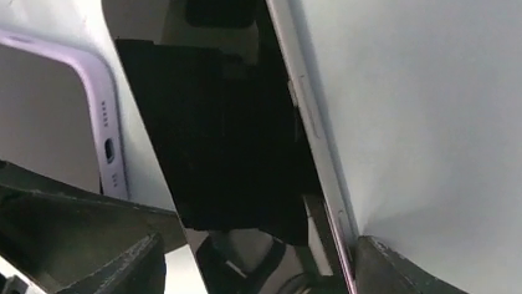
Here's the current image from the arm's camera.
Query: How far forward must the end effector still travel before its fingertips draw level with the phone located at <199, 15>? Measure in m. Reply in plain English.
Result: The phone located at <199, 15> lies ahead of the gripper tips, along the gripper axis, by 0.050 m.
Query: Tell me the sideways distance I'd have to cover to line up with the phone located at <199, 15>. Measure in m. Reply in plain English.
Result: Relative to the jaws, the side-to-side position of the phone located at <199, 15> is 0.018 m to the left.
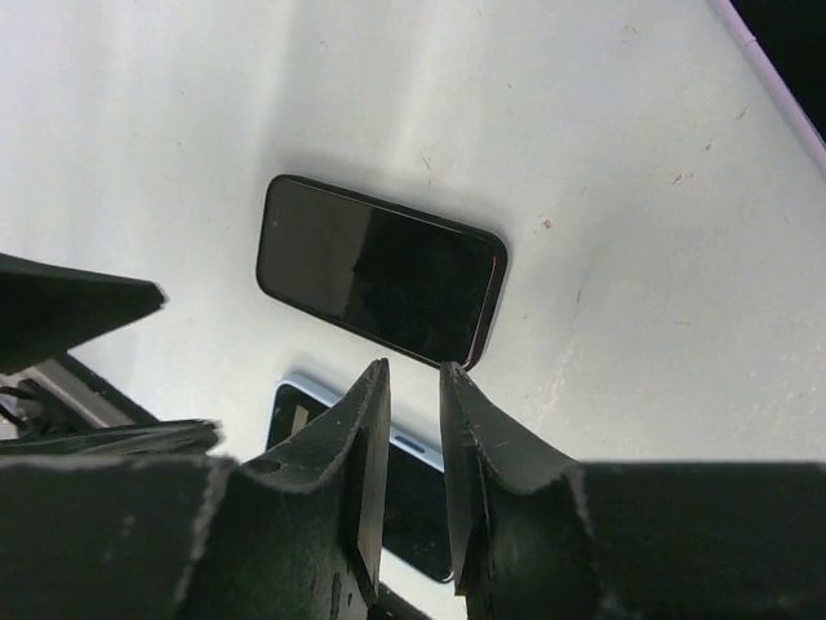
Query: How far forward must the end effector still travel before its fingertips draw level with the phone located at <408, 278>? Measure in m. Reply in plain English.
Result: The phone located at <408, 278> lies ahead of the gripper tips, along the gripper axis, by 0.102 m.
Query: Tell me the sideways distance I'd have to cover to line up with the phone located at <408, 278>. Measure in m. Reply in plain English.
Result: Relative to the jaws, the side-to-side position of the phone located at <408, 278> is 0.004 m to the left.
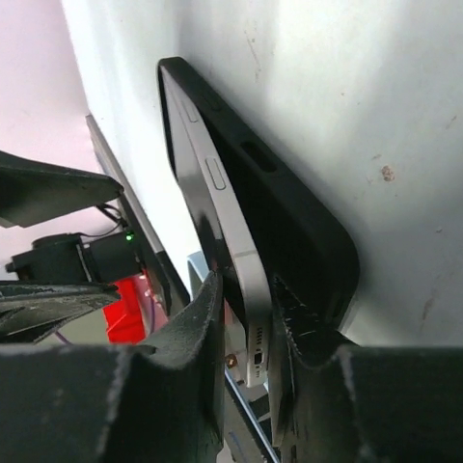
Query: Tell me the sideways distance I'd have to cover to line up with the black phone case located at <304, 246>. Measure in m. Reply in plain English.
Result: Relative to the jaws, the side-to-side position of the black phone case is 0.018 m to the right.
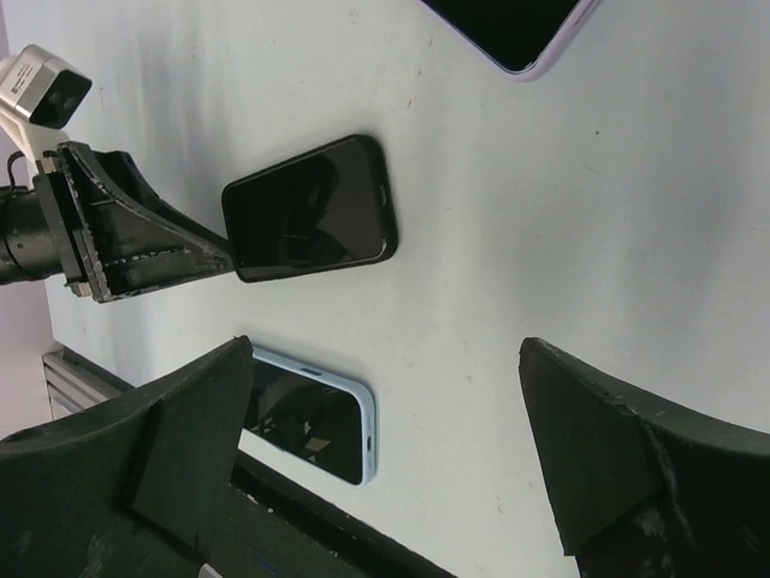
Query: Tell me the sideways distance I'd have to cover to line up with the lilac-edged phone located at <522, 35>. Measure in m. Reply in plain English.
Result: Relative to the jaws, the side-to-side position of the lilac-edged phone located at <522, 35> is 0.059 m to the right.
